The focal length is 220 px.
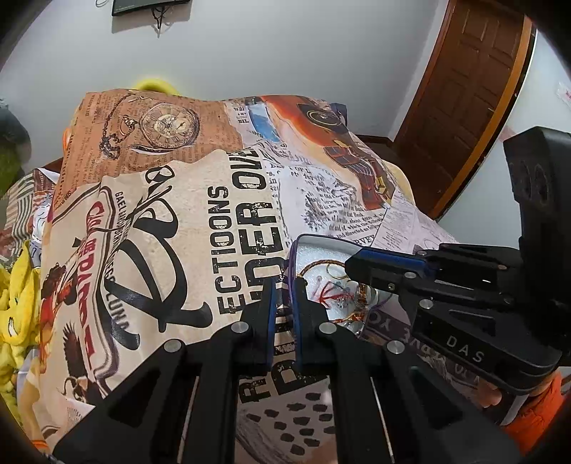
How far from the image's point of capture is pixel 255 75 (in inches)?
41.32

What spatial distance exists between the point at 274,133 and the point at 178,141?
0.233 metres

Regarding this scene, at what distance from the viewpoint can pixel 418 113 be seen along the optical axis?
152.1 centimetres

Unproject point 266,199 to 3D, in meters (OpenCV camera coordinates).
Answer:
(-0.022, -0.035, 0.246)

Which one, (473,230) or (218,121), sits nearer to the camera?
(218,121)

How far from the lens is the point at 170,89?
884mm

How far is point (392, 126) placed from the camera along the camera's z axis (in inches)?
72.69

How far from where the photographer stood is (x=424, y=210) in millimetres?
1417

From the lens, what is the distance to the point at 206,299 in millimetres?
168

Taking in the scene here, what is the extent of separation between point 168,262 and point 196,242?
0.034 m

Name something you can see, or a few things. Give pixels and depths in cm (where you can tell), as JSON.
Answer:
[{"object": "wooden door", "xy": [470, 89]}, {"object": "heart-shaped tin", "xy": [327, 246], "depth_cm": 20.0}]

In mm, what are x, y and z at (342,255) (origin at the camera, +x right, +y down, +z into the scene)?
(53, 24, 201)

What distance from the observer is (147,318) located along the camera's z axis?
0.131m

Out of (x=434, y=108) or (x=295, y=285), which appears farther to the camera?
(x=434, y=108)

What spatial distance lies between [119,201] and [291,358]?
302 mm

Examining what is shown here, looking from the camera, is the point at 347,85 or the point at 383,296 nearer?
the point at 383,296

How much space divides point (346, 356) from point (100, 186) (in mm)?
385

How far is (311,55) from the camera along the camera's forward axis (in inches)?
41.13
